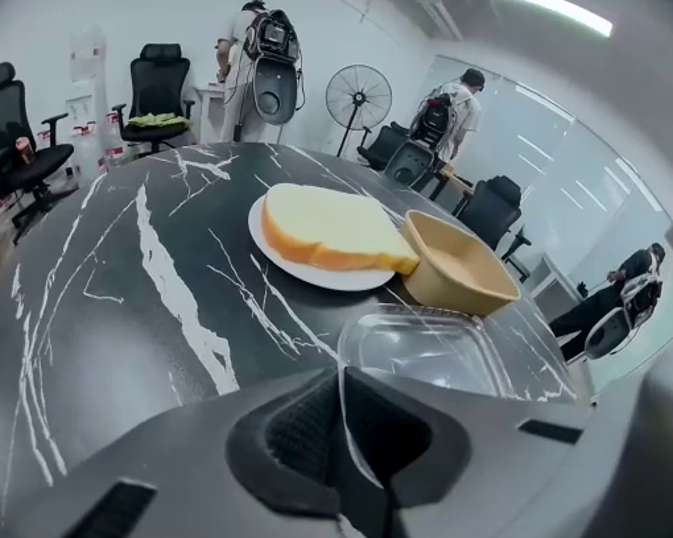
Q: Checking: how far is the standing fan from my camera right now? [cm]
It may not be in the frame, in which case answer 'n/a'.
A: 197 cm.
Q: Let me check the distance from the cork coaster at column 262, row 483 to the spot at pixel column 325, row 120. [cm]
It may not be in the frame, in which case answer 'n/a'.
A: n/a
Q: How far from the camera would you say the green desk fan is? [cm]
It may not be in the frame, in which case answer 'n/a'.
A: n/a
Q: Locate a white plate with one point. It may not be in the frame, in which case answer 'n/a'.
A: column 310, row 274
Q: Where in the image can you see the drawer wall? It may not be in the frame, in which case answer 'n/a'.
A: n/a
